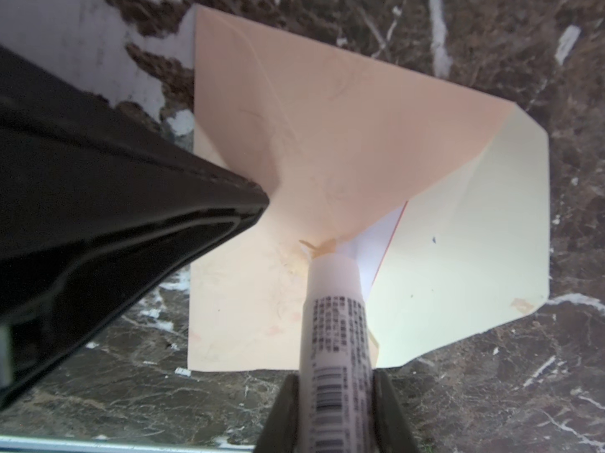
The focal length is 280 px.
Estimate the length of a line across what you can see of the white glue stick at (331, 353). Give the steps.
True span ≈ 2.2 cm
Opposite edges: (301, 353), (368, 353)
Span in the image = 368 - 301 = 67 px
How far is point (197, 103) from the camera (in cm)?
9.3
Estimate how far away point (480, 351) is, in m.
0.20
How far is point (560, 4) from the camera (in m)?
0.10
